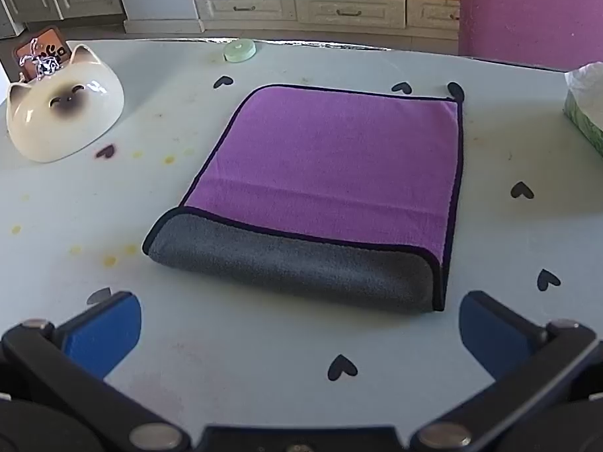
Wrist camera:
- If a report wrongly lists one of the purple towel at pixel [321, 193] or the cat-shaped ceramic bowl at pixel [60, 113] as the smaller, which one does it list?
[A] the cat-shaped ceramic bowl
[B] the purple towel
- B
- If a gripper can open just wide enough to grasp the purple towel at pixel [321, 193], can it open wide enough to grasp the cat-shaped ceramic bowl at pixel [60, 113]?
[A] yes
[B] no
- A
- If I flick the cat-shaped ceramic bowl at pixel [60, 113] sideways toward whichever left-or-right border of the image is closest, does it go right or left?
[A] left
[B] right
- A
